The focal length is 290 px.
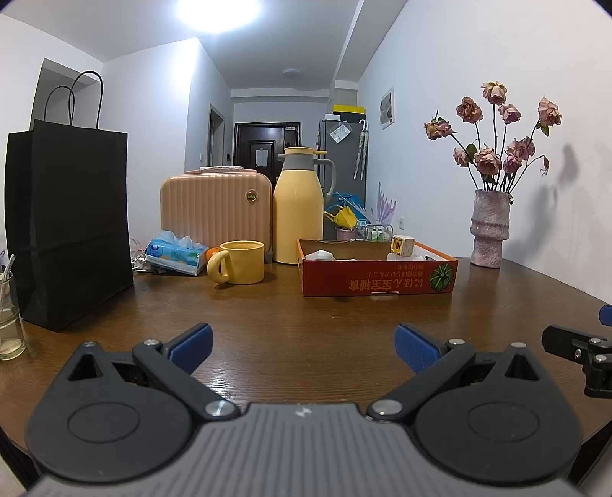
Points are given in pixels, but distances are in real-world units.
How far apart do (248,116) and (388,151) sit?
320.5 centimetres

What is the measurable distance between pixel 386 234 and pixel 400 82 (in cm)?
131.1

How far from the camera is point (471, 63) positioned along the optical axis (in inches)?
38.91

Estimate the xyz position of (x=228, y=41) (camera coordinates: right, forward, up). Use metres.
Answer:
(-0.892, 2.580, 2.510)

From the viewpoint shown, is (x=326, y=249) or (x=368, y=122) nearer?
(x=326, y=249)

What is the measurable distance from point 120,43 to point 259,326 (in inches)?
143.20

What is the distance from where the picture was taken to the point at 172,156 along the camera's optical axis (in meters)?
2.654

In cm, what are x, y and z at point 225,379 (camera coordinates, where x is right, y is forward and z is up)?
(-8.7, 28.6, -13.6)

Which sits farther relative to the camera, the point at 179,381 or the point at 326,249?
the point at 326,249

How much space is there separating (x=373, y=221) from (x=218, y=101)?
286.2cm

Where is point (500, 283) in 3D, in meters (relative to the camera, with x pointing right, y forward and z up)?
(0.514, 0.620, -0.073)

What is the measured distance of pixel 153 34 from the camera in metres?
2.087

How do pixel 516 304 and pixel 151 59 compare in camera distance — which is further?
pixel 151 59

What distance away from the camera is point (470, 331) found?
0.386 meters

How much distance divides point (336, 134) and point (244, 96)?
7.455ft

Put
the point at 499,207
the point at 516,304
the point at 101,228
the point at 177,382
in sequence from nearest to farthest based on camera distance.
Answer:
1. the point at 177,382
2. the point at 101,228
3. the point at 516,304
4. the point at 499,207

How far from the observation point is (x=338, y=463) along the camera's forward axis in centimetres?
4.2

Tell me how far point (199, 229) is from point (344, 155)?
2.811 m

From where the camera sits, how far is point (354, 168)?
323.4cm

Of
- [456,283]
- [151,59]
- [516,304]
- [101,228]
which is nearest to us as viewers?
[101,228]

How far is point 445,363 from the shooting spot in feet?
0.258

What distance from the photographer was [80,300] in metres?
0.376

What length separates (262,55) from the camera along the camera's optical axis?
3033 mm
